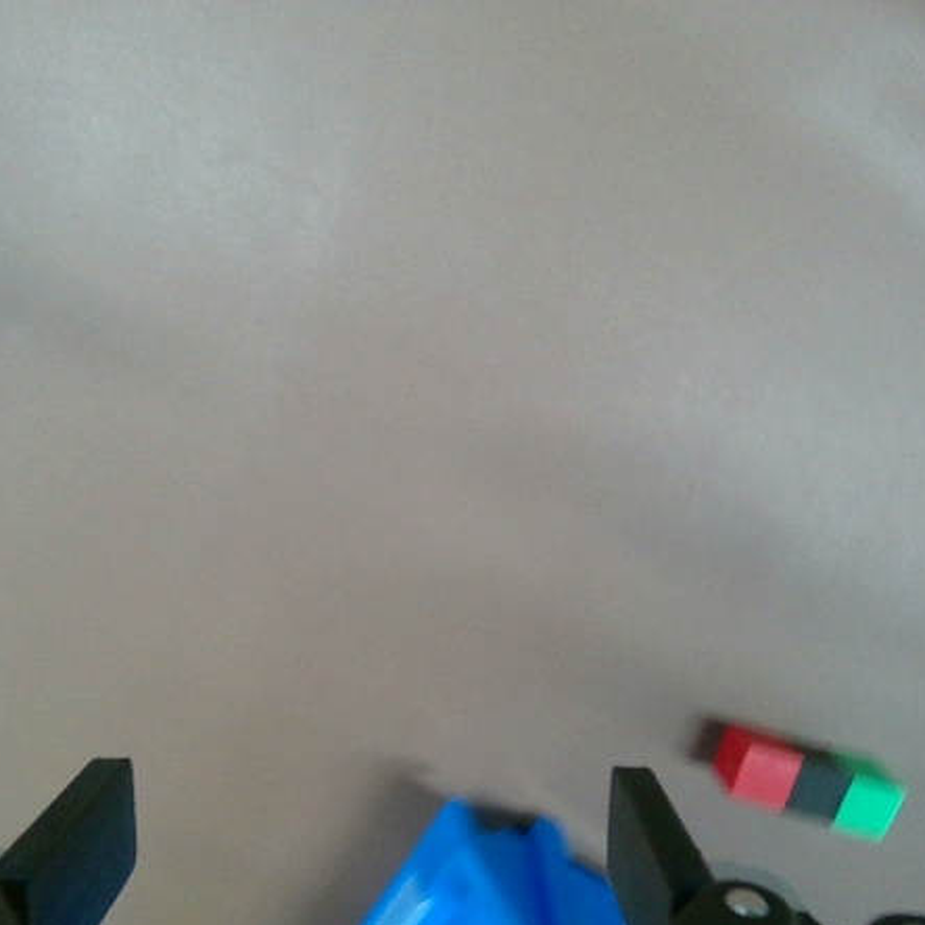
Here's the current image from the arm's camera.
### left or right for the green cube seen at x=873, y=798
Right, that's it.

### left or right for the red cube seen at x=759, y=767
Right, that's it.

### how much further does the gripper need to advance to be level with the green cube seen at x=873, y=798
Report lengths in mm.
Roughly 304 mm.

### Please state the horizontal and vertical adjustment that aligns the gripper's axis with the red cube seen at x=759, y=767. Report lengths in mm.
You'd move 209 mm right and 118 mm down.

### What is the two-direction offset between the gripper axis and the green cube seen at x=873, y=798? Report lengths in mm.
You'd move 278 mm right and 137 mm down.

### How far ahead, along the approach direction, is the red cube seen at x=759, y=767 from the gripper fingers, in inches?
The red cube seen at x=759, y=767: 12.0 in.

